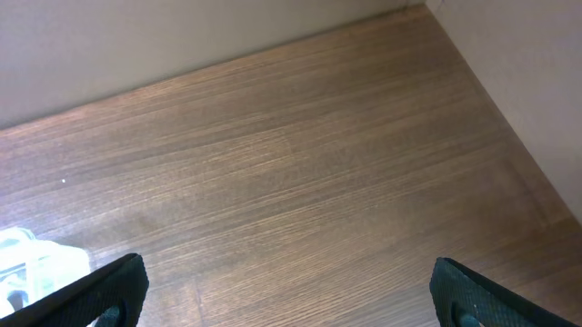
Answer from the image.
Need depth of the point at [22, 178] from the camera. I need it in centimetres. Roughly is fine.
39cm.
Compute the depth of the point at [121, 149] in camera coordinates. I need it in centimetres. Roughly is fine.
40cm.
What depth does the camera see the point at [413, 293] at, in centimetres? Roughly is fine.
35cm.
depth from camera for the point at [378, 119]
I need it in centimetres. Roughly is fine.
43cm.
